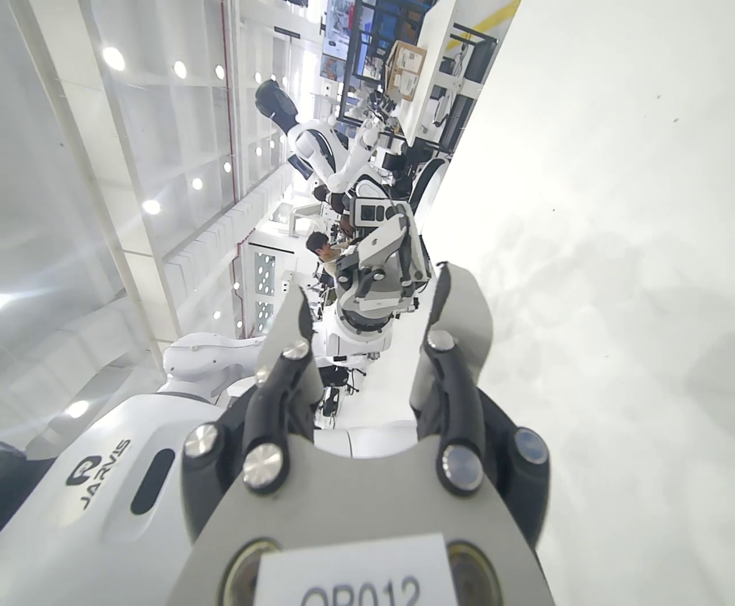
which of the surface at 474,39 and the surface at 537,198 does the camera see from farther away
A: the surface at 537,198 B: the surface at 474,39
B: the surface at 474,39
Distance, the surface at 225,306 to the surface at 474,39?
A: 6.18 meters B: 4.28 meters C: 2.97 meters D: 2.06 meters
A: 6.18 meters
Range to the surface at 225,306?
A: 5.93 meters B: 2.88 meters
A: 5.93 meters
